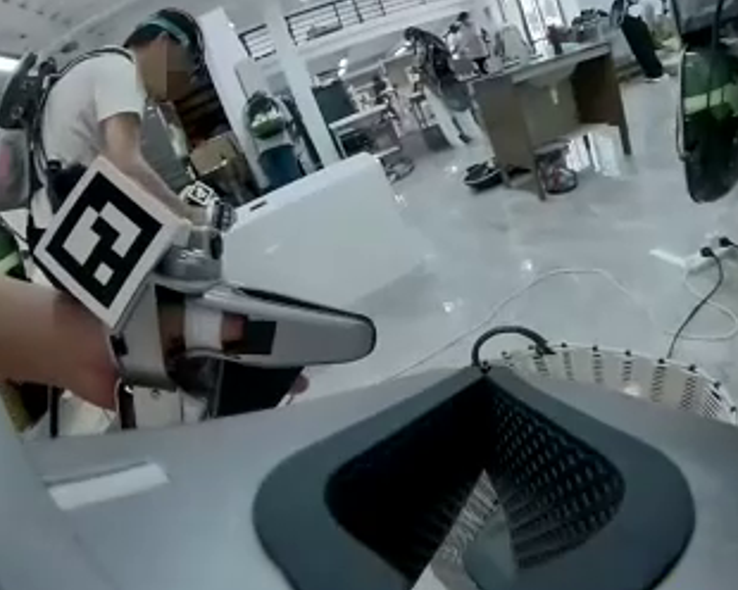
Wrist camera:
[request] Pick the nearer of the spot at pixel (658,167) and the spot at pixel (620,305).
[reply] The spot at pixel (620,305)
[request] Estimate the distance between the camera and the spot at pixel (524,191).
[reply] 197.1 centimeters
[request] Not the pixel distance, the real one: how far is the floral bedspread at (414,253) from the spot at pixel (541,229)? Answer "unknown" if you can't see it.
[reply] unknown
[request] Is the gap between the camera and the basket at (624,372) smaller than 85 centimeters? Answer "unknown" if you can't see it.
[reply] Yes
